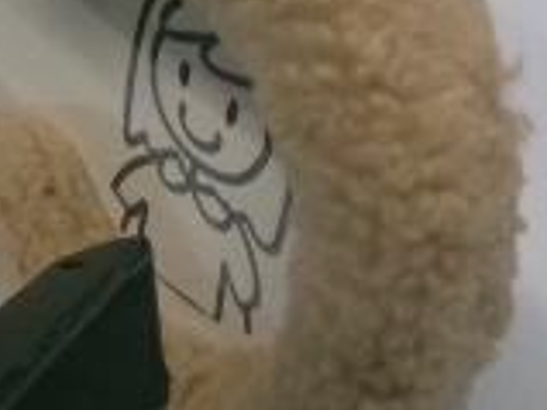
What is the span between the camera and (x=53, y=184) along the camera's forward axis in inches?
6.61

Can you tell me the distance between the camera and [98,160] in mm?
167

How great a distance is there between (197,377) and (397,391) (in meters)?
0.056

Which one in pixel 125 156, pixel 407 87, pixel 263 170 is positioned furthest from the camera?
pixel 125 156

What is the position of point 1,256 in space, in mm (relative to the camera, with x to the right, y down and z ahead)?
(-56, 11, 169)

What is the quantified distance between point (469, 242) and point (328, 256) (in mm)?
18

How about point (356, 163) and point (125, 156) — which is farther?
point (125, 156)

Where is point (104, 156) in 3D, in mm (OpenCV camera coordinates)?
(-34, -10, 165)

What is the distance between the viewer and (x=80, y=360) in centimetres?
7.7

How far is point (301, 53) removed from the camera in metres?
0.092

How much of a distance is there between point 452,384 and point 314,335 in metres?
0.021

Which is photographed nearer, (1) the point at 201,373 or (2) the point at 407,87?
(2) the point at 407,87

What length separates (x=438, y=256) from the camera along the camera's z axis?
9.2 cm

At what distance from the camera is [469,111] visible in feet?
0.303

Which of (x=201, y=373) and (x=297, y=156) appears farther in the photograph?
(x=201, y=373)

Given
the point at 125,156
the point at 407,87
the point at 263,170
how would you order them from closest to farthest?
the point at 407,87
the point at 263,170
the point at 125,156

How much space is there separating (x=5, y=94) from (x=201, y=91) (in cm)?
6.7

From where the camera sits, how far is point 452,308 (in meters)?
0.095

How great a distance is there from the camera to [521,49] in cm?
26.9

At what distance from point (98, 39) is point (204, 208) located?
39 millimetres

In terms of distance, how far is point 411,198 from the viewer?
8.9 centimetres

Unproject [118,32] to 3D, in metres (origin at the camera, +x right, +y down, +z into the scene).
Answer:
(-0.028, -0.032, 0.149)

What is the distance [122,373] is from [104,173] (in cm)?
8.8
